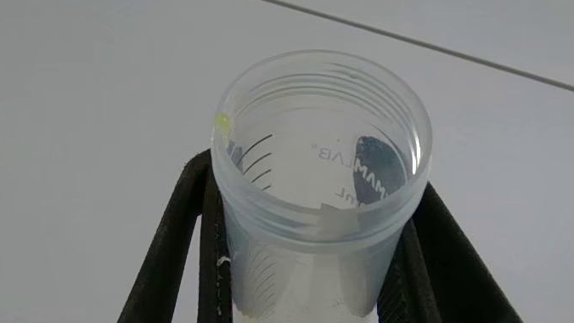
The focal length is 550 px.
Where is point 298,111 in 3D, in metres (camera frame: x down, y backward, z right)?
(-0.013, -0.149, 0.003)

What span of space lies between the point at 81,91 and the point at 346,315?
0.250 metres

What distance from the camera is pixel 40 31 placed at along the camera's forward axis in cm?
33.2

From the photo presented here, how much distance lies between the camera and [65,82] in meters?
0.326

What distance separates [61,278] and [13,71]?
0.415 feet

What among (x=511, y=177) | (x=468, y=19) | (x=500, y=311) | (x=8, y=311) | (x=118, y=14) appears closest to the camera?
(x=500, y=311)

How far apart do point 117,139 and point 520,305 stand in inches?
10.81

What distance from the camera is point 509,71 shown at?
0.426m

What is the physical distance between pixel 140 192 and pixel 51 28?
0.388ft

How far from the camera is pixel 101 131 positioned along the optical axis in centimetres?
32.2

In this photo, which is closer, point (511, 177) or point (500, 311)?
point (500, 311)

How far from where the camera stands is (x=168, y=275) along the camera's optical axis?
0.116m

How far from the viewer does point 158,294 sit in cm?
11.1

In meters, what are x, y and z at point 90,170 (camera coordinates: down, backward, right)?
(0.005, -0.311, -0.113)

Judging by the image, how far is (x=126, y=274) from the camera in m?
0.297

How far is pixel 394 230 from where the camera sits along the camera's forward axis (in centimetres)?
11.7

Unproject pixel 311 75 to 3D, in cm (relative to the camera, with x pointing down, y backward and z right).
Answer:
(-2.2, -14.4, 0.6)

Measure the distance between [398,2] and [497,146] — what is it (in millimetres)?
127

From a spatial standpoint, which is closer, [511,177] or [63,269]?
[63,269]

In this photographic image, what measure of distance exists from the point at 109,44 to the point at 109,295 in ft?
0.510

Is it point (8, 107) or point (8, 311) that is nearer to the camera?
point (8, 311)

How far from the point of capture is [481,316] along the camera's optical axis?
11.0cm

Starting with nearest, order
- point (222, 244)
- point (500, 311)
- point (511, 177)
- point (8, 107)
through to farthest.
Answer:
1. point (500, 311)
2. point (222, 244)
3. point (8, 107)
4. point (511, 177)
